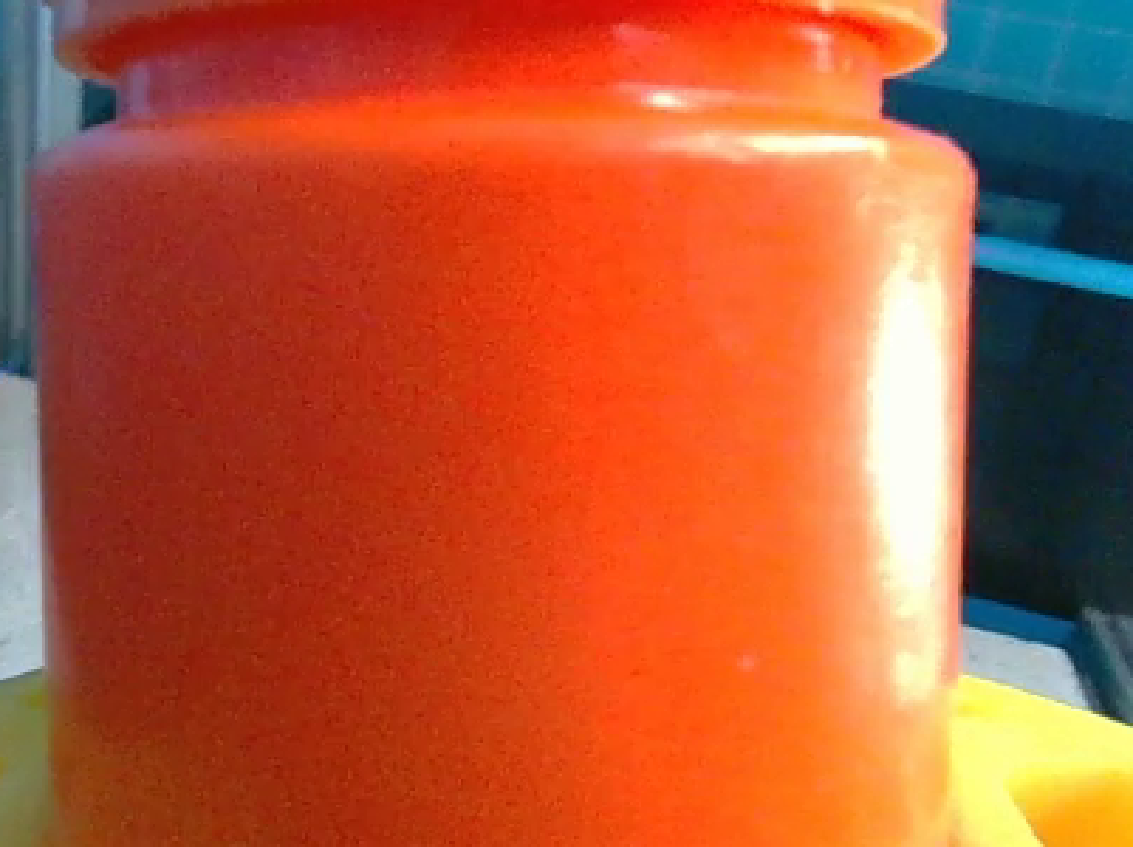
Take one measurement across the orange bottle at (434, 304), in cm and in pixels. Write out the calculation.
Real size ~ 4.9 cm
Edge pixels: (40, 304), (964, 304)
Apparent size = 964 - 40 = 924 px
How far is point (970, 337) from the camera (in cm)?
64.2
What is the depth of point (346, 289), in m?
0.05
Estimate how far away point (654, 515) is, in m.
0.05
